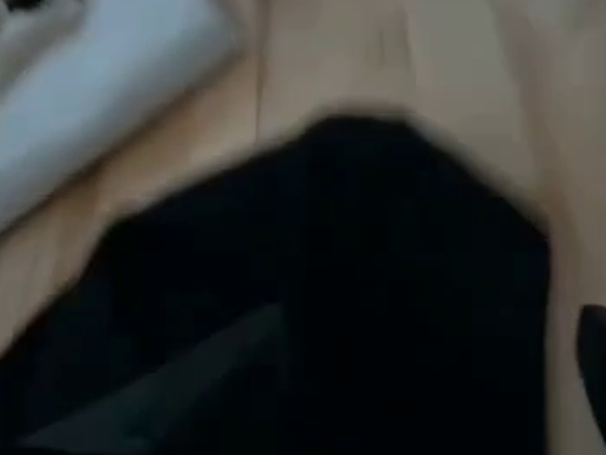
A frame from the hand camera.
Operator: What's the depth of point x=573, y=211 in this frame? Answer in a sentence.
Robot: Point x=573, y=211 is at a depth of 19 cm.
Operator: Where along the depth axis is point x=129, y=185, counting from the camera? Answer in a sentence.
Robot: Point x=129, y=185 lies at roughly 36 cm from the camera.
Operator: depth from camera for point x=35, y=53
Answer in a sentence.
Robot: From the look of it, point x=35, y=53 is 47 cm from the camera.
Operator: Who is nearer to the camera, point x=437, y=82 or point x=471, y=176? Answer in a sentence.
Robot: Between point x=471, y=176 and point x=437, y=82, the nearer to the camera turns out to be point x=471, y=176.
